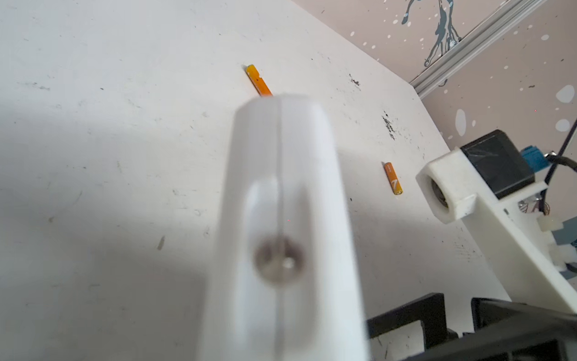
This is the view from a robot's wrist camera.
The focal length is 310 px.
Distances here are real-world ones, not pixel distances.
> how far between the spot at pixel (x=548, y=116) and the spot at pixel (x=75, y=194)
81.4 cm
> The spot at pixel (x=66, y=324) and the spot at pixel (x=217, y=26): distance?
28.1 cm
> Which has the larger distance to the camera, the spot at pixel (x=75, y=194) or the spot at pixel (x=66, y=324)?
the spot at pixel (x=75, y=194)
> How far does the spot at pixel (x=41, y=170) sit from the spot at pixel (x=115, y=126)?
4.7 cm
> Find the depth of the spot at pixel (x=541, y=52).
65.0 cm
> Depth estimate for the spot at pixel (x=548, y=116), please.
63.1 cm
